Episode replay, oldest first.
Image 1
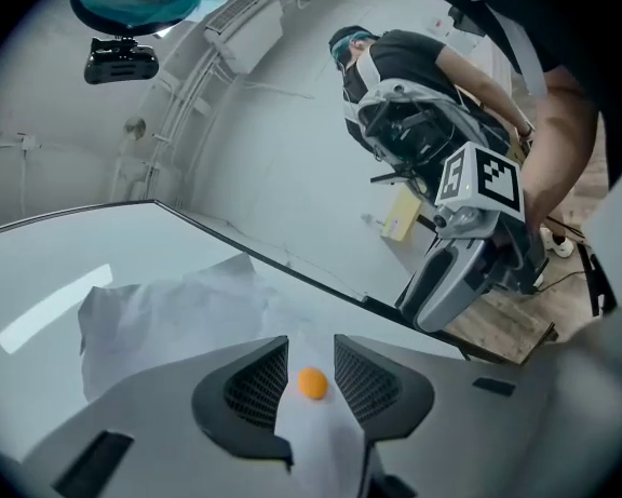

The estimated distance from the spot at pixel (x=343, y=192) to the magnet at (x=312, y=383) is 1.72m.
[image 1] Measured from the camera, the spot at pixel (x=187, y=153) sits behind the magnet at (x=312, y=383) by 1.38m.
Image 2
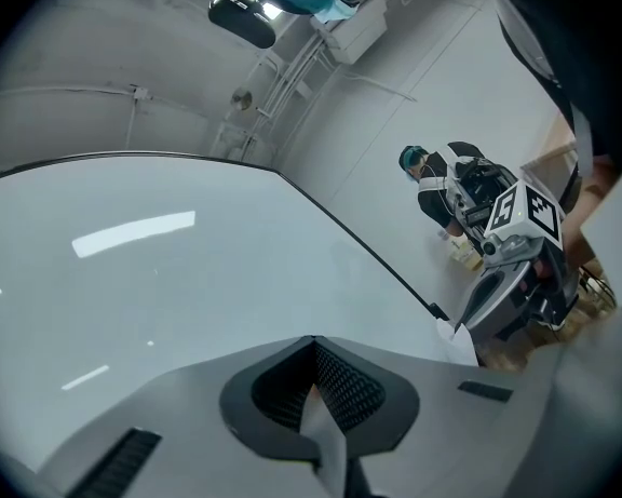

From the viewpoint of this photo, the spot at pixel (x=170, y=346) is 0.10m away.
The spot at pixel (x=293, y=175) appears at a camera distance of 2.18m.
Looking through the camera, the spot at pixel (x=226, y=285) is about 0.14m away.
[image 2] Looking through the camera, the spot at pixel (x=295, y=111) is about 1.75m away.
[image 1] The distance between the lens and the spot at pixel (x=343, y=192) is 1.65m.
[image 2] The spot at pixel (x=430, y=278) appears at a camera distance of 1.53m.
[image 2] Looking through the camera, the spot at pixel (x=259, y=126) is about 1.56m away.
